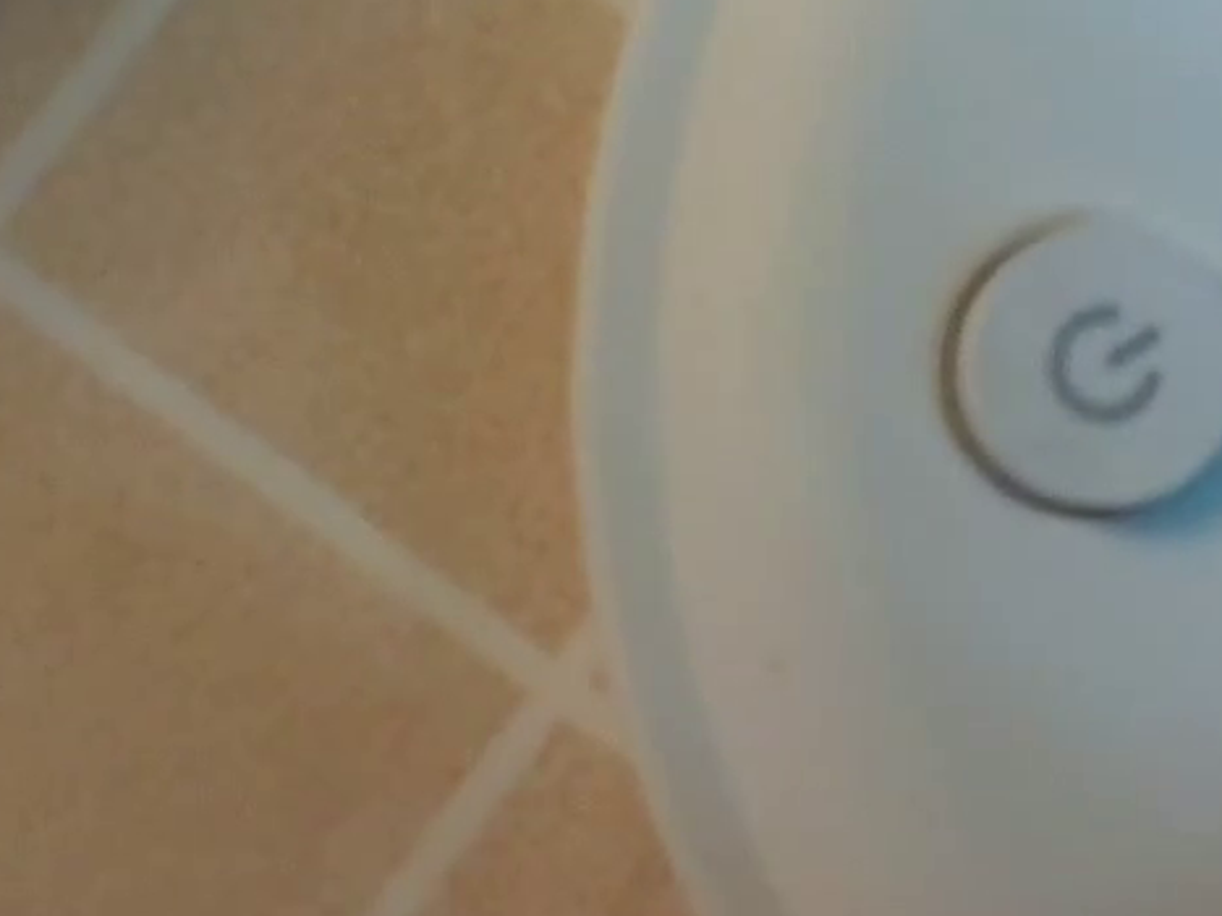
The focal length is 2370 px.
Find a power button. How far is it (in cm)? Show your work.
Pixel: (1102, 336)
Opposite edges: (1028, 497), (1169, 243)
Span in pixels = √((1169 - 1028)² + (497 - 243)²) = 291 px
Real span ≈ 1.5 cm
Depth = focal length × real span / span in pixels = 2370 × 1.5 / 291 = 12.2 cm
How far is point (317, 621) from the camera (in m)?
0.153
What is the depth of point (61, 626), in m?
0.152
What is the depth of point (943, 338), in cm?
12.4
